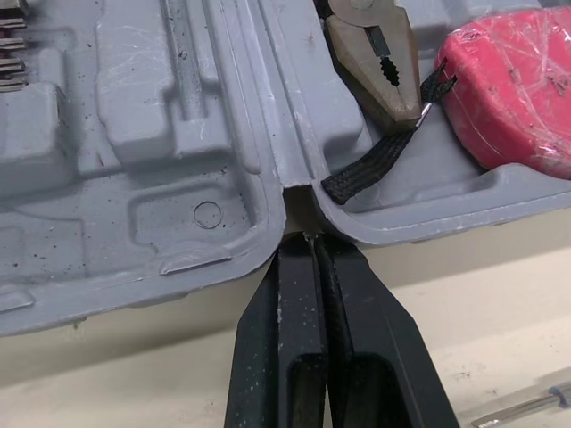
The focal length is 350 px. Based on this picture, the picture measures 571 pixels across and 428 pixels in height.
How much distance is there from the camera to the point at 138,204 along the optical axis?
0.099 m

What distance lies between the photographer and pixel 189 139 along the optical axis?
0.093 m

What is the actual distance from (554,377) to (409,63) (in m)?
0.101

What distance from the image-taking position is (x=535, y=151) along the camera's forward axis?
0.094m

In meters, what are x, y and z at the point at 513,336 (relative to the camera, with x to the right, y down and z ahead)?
(0.068, 0.036, 0.103)

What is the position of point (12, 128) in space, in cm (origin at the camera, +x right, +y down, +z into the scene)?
(-6.6, -2.2, 8.4)

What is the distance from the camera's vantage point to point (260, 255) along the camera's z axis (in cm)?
7.4

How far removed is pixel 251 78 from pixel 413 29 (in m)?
0.061

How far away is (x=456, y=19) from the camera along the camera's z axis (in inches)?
4.49

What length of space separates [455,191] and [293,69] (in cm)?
6.1

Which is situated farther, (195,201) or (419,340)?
(195,201)

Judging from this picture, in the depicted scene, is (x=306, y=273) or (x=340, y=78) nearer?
(x=306, y=273)

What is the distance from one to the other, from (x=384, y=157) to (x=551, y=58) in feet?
0.207

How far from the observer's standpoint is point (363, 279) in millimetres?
73

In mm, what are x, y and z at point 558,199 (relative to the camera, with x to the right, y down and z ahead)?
(73, -5, 92)

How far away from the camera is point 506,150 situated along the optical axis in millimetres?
100

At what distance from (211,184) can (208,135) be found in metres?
0.014

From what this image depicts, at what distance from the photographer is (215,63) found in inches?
3.69

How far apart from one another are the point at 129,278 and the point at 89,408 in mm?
44

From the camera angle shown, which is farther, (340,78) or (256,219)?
(340,78)

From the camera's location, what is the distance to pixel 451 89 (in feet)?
0.358
